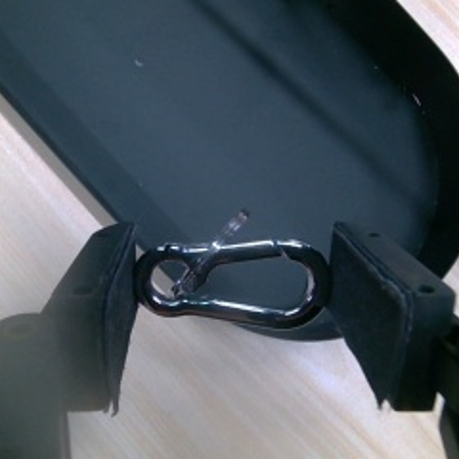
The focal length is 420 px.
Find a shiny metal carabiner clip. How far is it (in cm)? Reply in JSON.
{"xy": [178, 305], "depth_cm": 9.1}
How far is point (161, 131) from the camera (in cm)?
20.2
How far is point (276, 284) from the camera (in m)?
0.198
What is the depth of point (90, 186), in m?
0.198
